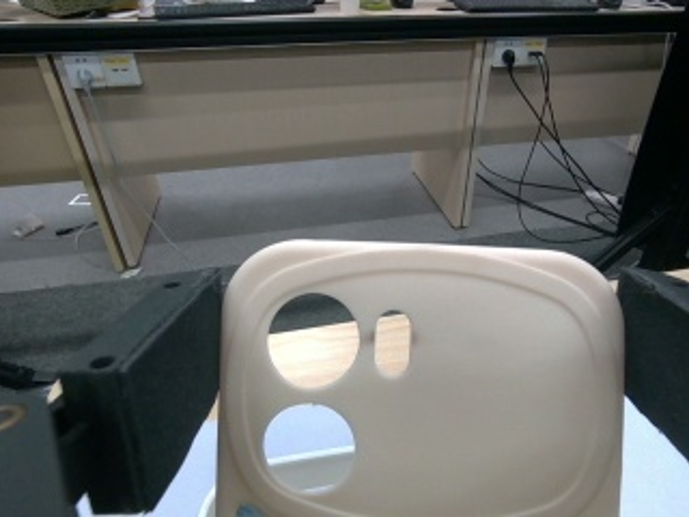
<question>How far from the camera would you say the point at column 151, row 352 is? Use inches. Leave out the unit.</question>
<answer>2.8</answer>
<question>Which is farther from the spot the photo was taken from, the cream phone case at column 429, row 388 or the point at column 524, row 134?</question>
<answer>point at column 524, row 134</answer>
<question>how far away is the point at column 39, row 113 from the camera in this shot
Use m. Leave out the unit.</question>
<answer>1.322</answer>
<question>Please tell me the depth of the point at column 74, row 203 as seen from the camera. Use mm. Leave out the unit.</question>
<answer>2023</answer>
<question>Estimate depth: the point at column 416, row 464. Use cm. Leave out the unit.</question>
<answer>9.2</answer>
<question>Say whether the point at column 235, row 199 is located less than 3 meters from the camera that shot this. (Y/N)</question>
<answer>Y</answer>
